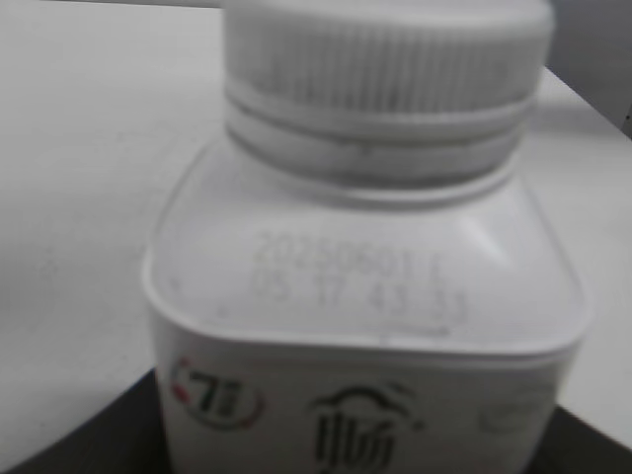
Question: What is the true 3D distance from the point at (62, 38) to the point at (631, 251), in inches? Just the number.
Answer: 18.7

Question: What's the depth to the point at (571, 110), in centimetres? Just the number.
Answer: 36.8

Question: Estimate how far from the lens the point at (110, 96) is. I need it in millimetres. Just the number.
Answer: 341

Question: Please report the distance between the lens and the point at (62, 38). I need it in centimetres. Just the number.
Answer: 45.0

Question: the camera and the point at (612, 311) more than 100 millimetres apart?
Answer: yes

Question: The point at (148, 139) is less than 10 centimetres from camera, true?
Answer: no

